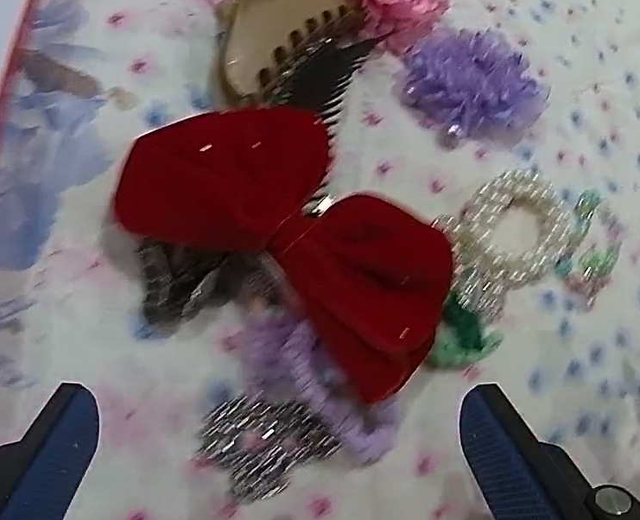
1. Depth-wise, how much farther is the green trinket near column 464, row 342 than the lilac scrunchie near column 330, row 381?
Relative to the lilac scrunchie near column 330, row 381, the green trinket near column 464, row 342 is further back by 3.0 centimeters.
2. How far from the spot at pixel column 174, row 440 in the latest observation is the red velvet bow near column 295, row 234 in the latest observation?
As the crow flies, the red velvet bow near column 295, row 234 in the latest observation to the spot at pixel column 174, row 440 in the latest observation is 8.7 centimeters.
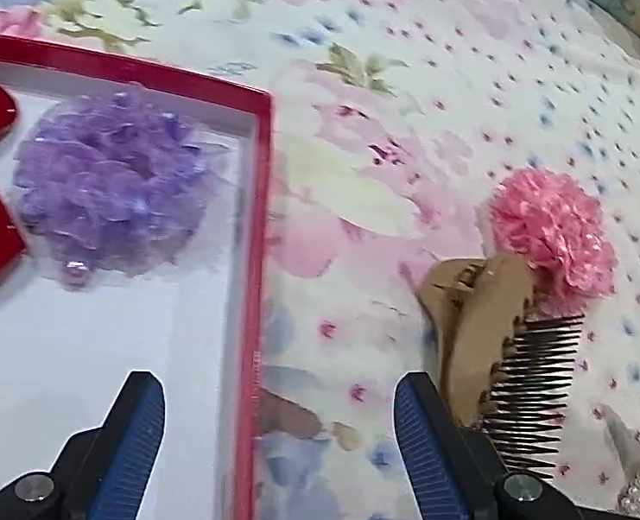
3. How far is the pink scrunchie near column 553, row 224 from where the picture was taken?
From the lens, the pink scrunchie near column 553, row 224 is about 27.5 centimeters away.
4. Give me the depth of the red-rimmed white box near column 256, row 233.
The distance from the camera to the red-rimmed white box near column 256, row 233 comes out to 20.5 centimeters.
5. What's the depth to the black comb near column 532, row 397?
The range from the camera to the black comb near column 532, row 397 is 23.9 centimeters.
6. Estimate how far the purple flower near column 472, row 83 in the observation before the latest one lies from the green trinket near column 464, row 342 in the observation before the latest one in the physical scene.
Measured point to point, the green trinket near column 464, row 342 in the observation before the latest one and the purple flower near column 472, row 83 in the observation before the latest one are 13.4 centimeters apart.
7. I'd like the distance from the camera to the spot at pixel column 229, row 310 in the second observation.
Judging by eye, the spot at pixel column 229, row 310 in the second observation is 21.1 centimeters from the camera.
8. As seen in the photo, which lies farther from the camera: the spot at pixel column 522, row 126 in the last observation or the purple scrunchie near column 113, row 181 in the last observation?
Of the pair the spot at pixel column 522, row 126 in the last observation and the purple scrunchie near column 113, row 181 in the last observation, the one farther out is the spot at pixel column 522, row 126 in the last observation.
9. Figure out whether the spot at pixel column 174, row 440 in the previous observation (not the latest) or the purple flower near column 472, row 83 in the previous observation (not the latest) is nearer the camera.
Weighing the purple flower near column 472, row 83 in the previous observation (not the latest) against the spot at pixel column 174, row 440 in the previous observation (not the latest) for camera distance, the nearer is the spot at pixel column 174, row 440 in the previous observation (not the latest).
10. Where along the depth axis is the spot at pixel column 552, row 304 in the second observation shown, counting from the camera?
The camera depth at the spot at pixel column 552, row 304 in the second observation shown is 28.1 centimeters.
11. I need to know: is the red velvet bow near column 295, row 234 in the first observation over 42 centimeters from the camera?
no
